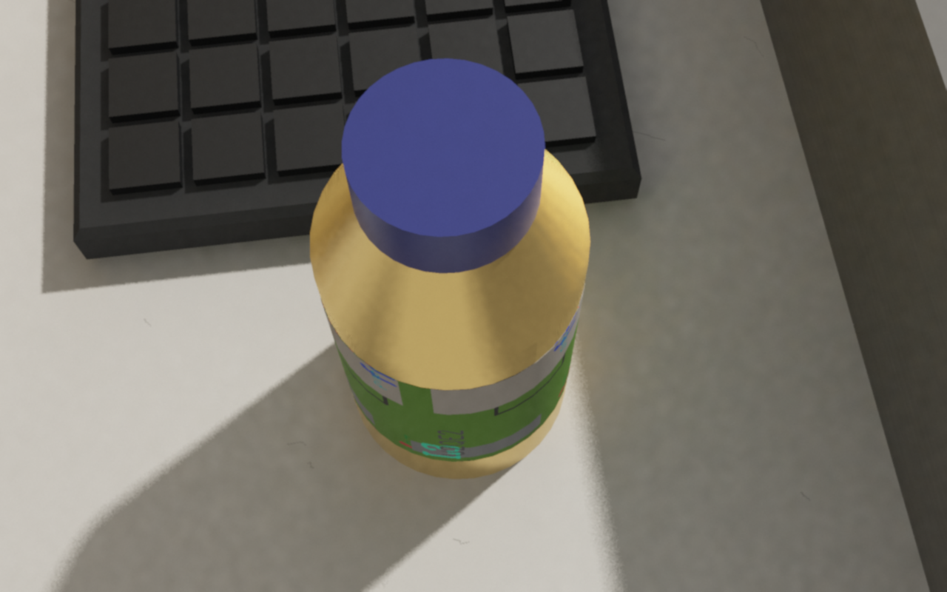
farther from camera (the bottle at (451, 268) vs the point at (414, 43)): The point at (414, 43)
measured depth of the point at (504, 455): 257 mm
nearest to cam (the point at (171, 107)|the point at (393, 267)): The point at (393, 267)
true distance the point at (171, 107) to the bottle at (451, 268): 126 mm
the point at (172, 147)–the point at (508, 19) distance: 85 mm
d(the point at (504, 455), the point at (638, 283)): 56 mm
depth at the point at (172, 147): 280 mm
